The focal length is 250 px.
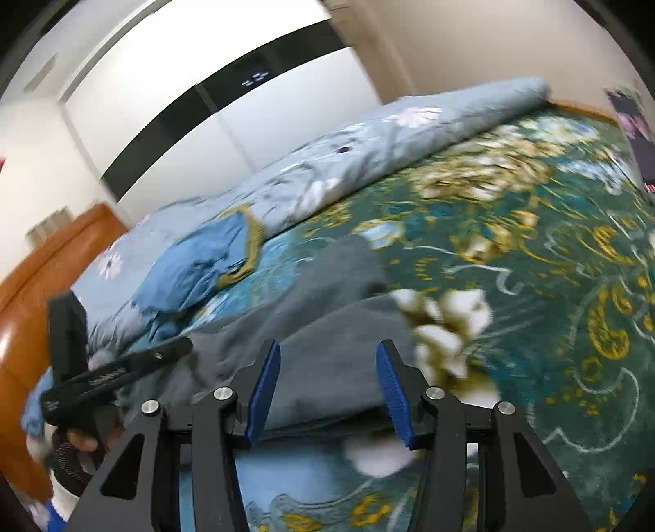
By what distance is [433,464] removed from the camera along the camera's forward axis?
48 millimetres

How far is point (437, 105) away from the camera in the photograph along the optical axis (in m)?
0.446

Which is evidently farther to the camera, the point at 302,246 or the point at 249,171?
the point at 249,171

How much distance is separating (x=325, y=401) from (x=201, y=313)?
0.378 metres

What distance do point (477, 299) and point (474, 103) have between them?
50.6cm

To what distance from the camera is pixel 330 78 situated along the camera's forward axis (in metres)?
1.283

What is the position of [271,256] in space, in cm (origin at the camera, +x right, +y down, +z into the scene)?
(-9.6, -4.4, 43.3)

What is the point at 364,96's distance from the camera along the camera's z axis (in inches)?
54.66

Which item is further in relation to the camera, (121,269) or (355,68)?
(355,68)

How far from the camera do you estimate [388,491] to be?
0.109 m

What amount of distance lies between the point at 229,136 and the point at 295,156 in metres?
0.757

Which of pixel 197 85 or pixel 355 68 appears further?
pixel 355 68

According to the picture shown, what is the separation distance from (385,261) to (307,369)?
0.160 m

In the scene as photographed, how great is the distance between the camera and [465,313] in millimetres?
173

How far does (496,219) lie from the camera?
8.64 inches

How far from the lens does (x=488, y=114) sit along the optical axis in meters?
0.373

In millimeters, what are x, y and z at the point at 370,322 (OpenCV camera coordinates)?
(29, 27, 164)
